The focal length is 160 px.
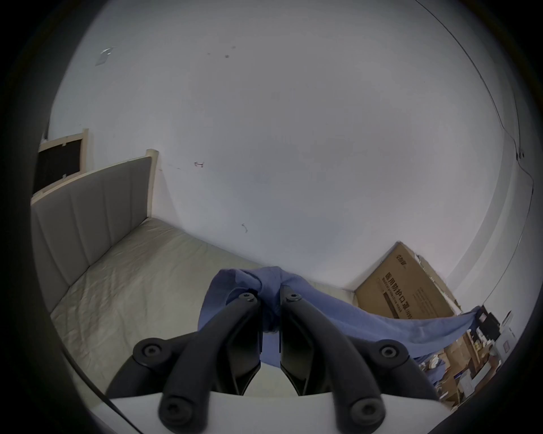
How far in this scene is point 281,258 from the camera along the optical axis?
95.3 cm

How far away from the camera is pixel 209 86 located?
1.447ft

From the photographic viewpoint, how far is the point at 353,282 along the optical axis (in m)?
1.014

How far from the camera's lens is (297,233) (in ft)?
2.826

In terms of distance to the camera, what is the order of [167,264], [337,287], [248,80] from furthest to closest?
[337,287]
[167,264]
[248,80]

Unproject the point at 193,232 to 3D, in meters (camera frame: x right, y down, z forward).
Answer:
(-0.415, 0.078, 0.792)

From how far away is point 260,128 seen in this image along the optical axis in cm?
57.6

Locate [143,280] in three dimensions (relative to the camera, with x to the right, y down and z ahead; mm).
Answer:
(-541, 263, 503)

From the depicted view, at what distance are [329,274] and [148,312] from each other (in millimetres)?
1016

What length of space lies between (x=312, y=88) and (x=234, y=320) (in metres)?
0.753

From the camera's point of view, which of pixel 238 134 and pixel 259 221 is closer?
pixel 238 134

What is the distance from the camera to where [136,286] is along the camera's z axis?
46.3cm

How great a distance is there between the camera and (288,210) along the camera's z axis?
800 mm

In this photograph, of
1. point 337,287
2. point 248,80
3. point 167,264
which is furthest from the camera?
point 337,287

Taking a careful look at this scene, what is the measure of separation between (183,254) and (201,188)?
35.5 cm

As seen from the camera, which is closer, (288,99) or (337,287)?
(288,99)

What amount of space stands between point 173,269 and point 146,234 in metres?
0.267

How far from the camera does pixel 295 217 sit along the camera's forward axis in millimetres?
815

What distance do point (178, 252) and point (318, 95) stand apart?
0.980 m

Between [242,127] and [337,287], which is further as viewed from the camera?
[337,287]

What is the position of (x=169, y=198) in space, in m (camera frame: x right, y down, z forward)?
(-0.480, -0.090, 0.653)

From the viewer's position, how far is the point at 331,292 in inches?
38.29

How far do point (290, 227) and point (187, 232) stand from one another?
0.555m
